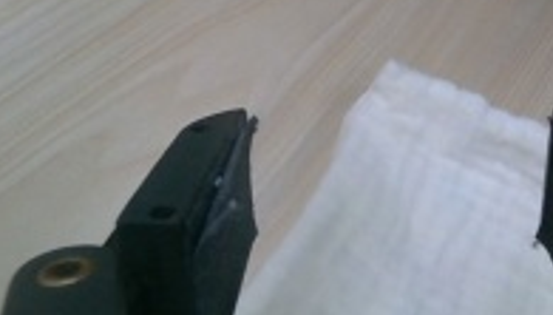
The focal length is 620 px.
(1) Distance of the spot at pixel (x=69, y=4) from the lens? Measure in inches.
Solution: Estimated at 9.3 inches.
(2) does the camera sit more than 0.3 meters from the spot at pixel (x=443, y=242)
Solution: no
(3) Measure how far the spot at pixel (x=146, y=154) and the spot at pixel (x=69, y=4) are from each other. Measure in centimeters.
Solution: Approximately 7.2 centimeters.
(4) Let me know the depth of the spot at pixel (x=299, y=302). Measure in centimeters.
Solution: Its depth is about 18.8 centimeters.
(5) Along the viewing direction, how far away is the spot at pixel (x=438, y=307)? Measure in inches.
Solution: 7.5 inches, roughly.
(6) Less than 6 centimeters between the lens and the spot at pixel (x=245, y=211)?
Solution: no
